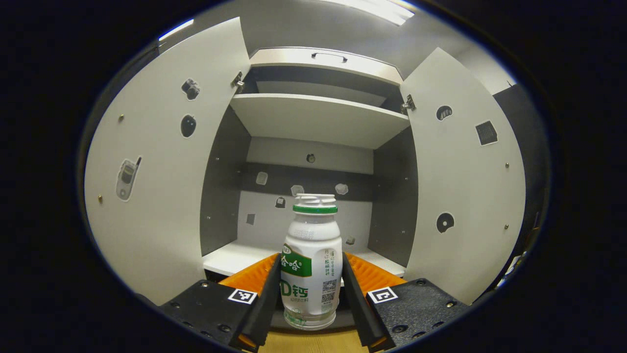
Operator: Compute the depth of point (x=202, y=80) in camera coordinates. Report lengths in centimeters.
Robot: It's 16.2 cm away.
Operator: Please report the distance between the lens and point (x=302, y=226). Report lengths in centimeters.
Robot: 11.4 cm or so.
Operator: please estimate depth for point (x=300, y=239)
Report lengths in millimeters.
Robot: Estimated at 110 mm.
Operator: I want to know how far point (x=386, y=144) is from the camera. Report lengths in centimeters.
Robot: About 48.9 cm from the camera.
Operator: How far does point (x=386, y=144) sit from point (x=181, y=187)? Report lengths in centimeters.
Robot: It comes to 57.5 cm.
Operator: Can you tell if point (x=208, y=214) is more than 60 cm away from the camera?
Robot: No
